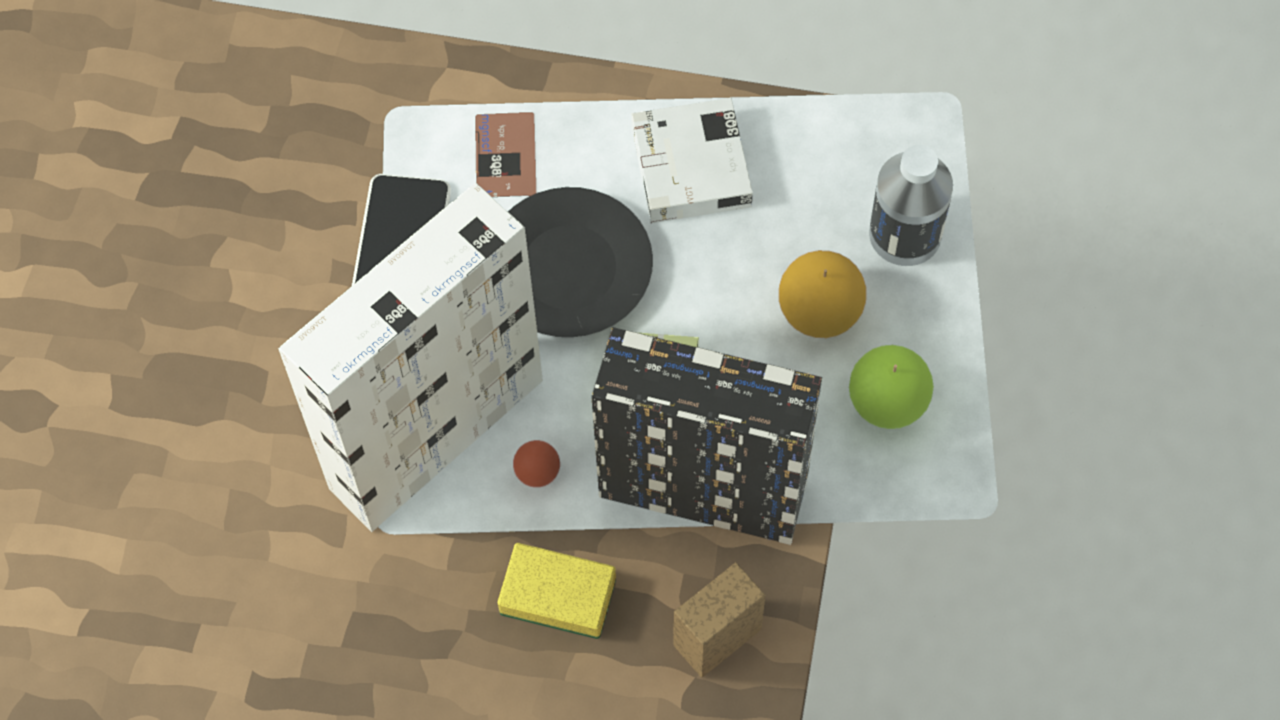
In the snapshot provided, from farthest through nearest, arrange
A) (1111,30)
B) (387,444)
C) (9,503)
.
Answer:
(1111,30), (9,503), (387,444)

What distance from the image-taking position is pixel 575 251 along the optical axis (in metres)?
2.077

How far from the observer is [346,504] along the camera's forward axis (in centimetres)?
197.7

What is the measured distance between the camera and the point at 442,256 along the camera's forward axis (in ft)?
5.777

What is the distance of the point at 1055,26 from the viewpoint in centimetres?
326.7

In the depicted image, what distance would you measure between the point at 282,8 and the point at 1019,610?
1.310m

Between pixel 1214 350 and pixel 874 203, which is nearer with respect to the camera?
pixel 874 203

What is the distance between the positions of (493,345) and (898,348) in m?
0.345

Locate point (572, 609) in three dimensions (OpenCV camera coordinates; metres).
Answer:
(-0.055, 0.202, 1.914)

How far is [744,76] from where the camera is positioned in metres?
3.239

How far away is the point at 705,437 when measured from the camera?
1804mm

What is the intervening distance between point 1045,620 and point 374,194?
46.98 inches

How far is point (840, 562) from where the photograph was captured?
9.667 feet

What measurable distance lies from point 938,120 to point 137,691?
861 millimetres

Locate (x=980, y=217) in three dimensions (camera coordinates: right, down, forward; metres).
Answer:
(0.453, -0.190, 3.145)

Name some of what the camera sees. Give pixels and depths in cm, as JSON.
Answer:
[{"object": "box", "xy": [418, 356], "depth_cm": 179.0}]

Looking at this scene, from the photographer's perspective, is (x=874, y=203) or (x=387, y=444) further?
(x=874, y=203)

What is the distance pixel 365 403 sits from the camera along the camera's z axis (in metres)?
1.777
